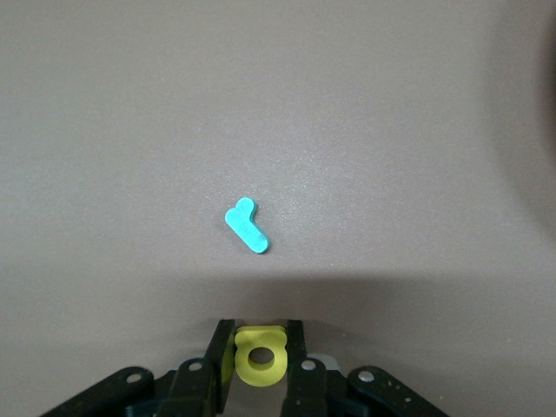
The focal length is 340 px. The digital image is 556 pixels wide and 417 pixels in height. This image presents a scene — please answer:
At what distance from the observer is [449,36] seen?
163 mm

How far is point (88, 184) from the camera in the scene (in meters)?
0.171

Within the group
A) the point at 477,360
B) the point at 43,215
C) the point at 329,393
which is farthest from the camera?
the point at 43,215

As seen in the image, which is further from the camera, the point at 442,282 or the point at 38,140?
the point at 38,140

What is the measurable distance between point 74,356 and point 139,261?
56mm

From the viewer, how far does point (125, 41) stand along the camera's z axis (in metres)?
0.176

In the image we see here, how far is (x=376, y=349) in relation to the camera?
0.154 metres

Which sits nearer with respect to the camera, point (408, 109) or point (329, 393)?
point (329, 393)

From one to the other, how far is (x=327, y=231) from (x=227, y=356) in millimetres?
71

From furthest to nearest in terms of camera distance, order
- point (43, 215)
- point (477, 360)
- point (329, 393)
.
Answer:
1. point (43, 215)
2. point (477, 360)
3. point (329, 393)

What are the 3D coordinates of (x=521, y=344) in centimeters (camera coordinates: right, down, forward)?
(10.8, 5.9, 14.9)

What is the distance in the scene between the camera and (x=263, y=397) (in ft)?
0.511

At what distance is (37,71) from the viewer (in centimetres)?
17.9

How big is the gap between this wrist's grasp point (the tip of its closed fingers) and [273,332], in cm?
2.0

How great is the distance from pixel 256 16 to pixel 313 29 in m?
0.030

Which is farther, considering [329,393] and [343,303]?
[343,303]

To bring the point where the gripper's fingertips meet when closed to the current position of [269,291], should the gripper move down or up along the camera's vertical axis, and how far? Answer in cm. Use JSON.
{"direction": "up", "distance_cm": 2.5}

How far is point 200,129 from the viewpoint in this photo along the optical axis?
0.169m

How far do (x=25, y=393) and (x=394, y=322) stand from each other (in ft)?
0.598

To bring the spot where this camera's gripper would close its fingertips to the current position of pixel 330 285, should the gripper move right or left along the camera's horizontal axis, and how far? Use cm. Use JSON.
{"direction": "right", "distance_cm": 3.4}

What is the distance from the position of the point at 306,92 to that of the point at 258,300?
4.09 inches

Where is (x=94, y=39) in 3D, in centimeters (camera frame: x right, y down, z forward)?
(-10.0, -9.2, 17.8)

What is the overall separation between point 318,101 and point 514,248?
114 mm

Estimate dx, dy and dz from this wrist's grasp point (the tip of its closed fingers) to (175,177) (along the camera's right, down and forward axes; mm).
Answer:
(-42, -80, 4)

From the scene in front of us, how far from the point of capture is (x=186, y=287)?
0.163 meters

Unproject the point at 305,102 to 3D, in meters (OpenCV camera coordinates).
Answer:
(0.012, -0.054, 0.166)

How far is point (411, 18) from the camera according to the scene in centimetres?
16.6
